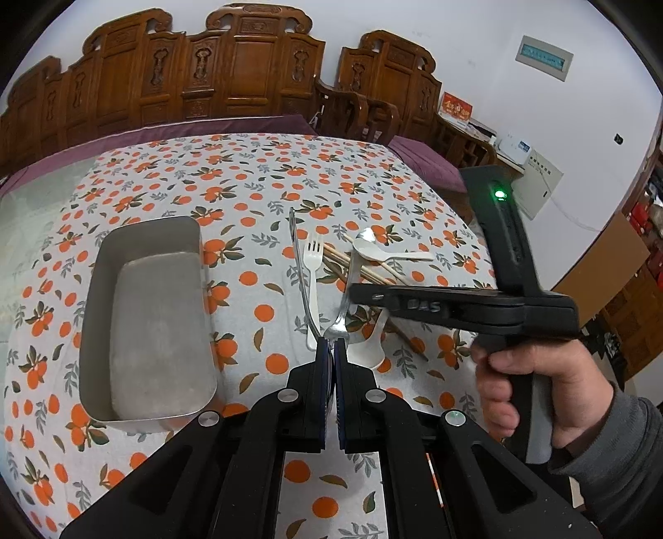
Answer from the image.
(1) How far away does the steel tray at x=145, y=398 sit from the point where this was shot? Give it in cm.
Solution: 16.4 cm
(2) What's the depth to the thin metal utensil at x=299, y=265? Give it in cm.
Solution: 29.5 cm
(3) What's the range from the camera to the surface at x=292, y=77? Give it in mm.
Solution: 949 mm
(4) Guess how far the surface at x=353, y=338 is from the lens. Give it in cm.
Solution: 26.2 cm
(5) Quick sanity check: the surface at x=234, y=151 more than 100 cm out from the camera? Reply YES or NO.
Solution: NO
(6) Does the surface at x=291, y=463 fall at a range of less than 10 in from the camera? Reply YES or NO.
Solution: YES
